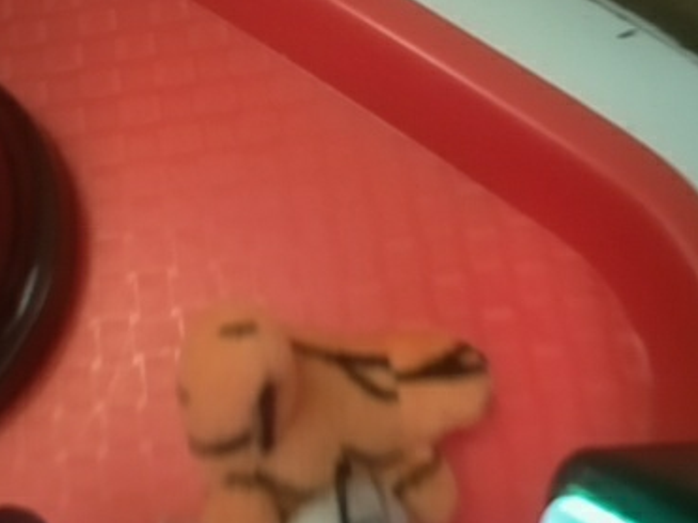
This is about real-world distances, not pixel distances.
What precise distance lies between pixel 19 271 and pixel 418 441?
0.075m

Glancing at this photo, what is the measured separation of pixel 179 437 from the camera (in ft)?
0.375

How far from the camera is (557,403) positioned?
119mm

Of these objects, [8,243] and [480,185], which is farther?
[480,185]

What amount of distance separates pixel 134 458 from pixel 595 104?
12.5 cm

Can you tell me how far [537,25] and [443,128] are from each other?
0.142ft

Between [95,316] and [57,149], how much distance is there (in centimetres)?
3.9

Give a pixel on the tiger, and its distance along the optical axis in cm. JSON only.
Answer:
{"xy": [320, 493], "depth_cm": 8.3}

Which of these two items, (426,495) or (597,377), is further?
(597,377)

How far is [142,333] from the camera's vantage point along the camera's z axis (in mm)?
120

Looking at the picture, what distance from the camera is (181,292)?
0.405ft

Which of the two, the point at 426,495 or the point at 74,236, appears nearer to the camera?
the point at 426,495

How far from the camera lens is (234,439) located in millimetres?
79

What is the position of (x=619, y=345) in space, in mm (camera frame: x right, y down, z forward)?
(53, 16, 123)

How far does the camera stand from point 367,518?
0.082 m

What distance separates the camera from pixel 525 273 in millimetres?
127

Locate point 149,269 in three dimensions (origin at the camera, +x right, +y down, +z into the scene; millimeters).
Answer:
(-40, 1, 125)

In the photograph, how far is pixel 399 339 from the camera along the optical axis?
0.337ft
